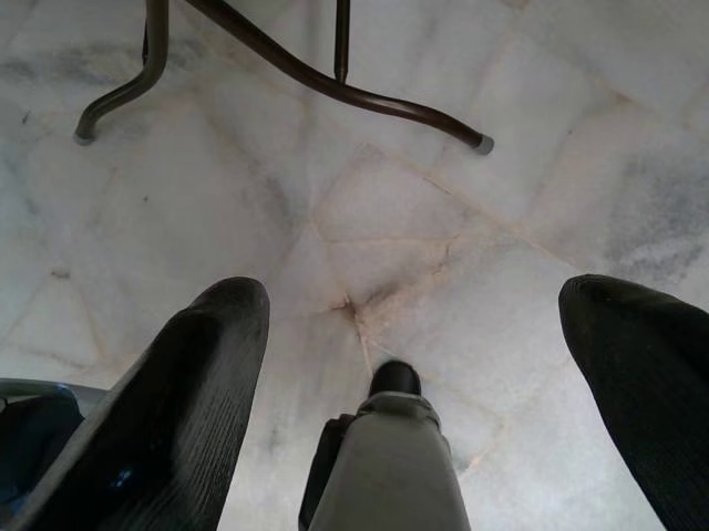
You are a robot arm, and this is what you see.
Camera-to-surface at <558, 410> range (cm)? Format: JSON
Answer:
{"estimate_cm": 60.1}
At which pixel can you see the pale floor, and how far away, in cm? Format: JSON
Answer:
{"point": [366, 188], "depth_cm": 67.3}
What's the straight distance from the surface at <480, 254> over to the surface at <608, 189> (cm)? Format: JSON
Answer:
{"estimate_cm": 20.4}
